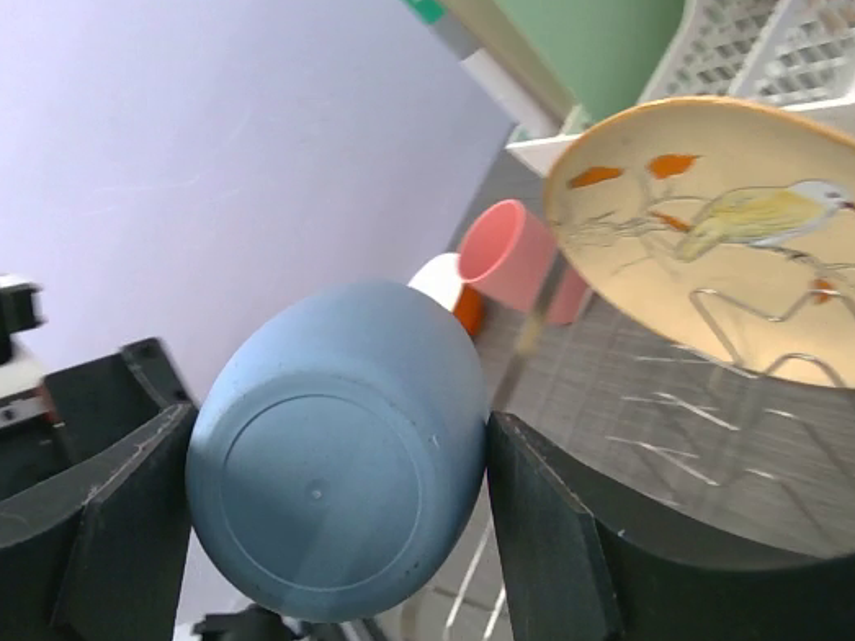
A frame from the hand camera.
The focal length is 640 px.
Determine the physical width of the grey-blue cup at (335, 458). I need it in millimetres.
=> 52 mm
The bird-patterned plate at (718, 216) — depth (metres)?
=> 0.308 m
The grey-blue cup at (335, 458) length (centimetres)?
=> 7.8 cm
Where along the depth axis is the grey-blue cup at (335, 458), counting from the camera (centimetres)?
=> 11.1 cm
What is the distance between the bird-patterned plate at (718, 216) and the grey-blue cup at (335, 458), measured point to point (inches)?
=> 10.9 in
